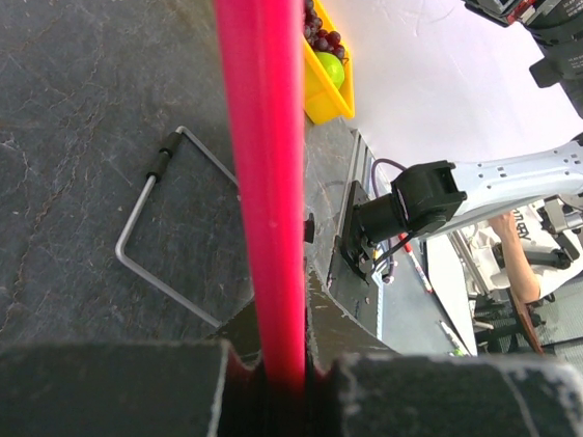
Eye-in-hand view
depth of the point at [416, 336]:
66.7 centimetres
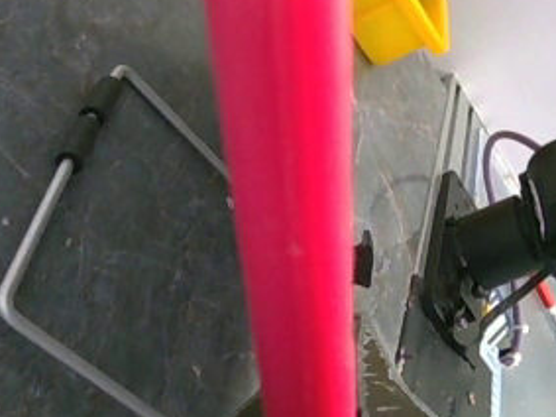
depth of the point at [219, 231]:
35.8 centimetres
